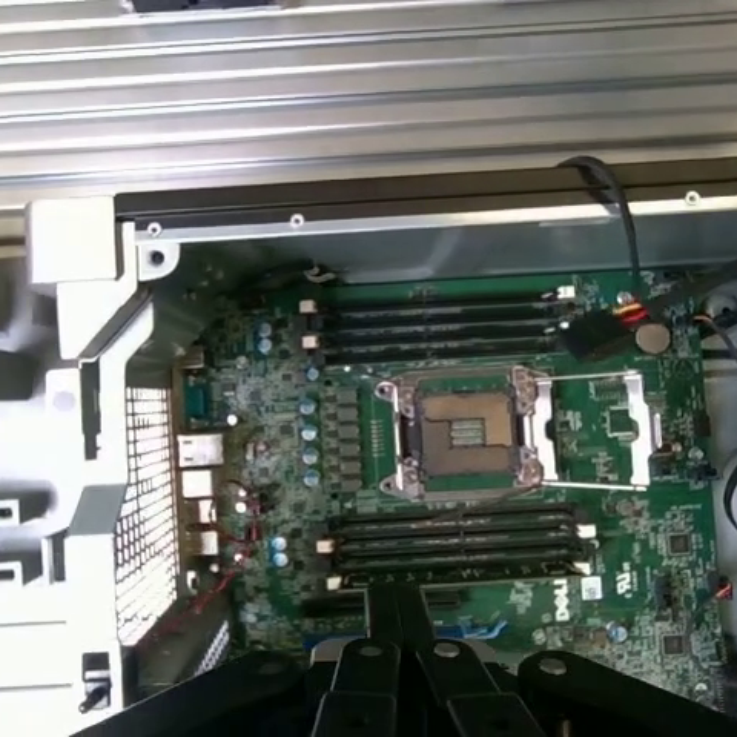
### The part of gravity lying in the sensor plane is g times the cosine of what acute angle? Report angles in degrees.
around 85 degrees

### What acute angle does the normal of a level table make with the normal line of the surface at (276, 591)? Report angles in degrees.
around 4 degrees

